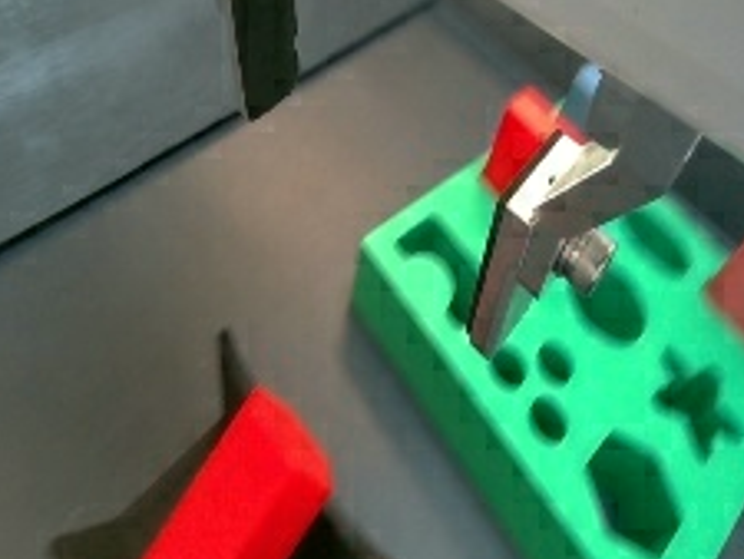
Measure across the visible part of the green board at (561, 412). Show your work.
Real span ~ 19.2 cm
Endpoints: (470, 474), (711, 311)
Apparent span = sqrt((711 - 470)**2 + (474 - 311)**2) = 291 px
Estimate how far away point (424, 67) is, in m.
0.52
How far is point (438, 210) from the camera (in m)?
0.36
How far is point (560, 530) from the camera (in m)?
0.27
